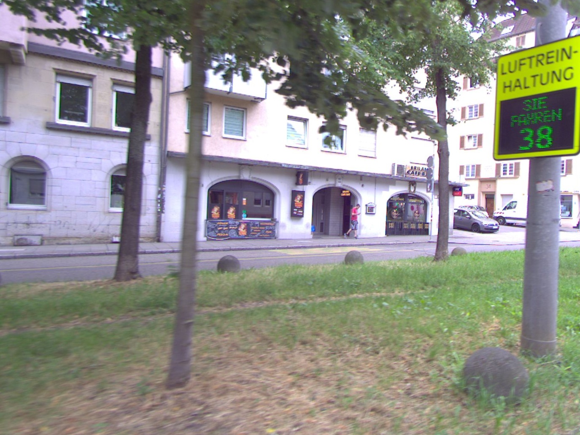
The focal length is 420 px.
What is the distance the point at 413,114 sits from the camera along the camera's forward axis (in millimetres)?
3425

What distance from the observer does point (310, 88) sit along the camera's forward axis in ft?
10.3

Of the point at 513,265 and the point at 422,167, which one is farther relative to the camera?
the point at 422,167

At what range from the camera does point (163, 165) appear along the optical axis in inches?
680

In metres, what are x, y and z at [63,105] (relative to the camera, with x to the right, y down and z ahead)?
(-10.14, -4.86, 19.95)

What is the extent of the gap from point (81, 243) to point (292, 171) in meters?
9.13

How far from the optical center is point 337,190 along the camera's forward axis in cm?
2305

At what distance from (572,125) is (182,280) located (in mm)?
5694

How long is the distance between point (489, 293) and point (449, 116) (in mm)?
5563

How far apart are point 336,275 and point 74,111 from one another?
57.7 feet

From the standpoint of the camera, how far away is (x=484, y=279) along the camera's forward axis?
7.18 m

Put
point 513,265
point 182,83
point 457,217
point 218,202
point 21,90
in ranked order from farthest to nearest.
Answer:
point 457,217
point 218,202
point 21,90
point 513,265
point 182,83

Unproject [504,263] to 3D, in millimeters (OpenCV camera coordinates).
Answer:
(4618, 957, 8512)

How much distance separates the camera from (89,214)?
16378 millimetres

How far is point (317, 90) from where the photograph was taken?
320cm

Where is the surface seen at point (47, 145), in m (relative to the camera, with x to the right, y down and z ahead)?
(-8.52, -2.46, 15.72)

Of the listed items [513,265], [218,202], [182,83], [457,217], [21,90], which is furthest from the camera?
[457,217]

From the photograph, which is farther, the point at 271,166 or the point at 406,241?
the point at 271,166

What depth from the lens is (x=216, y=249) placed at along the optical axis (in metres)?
14.3

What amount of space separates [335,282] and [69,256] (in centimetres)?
905

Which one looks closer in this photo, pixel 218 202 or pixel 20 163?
pixel 20 163

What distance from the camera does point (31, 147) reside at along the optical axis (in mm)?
15571

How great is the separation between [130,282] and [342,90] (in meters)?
4.58
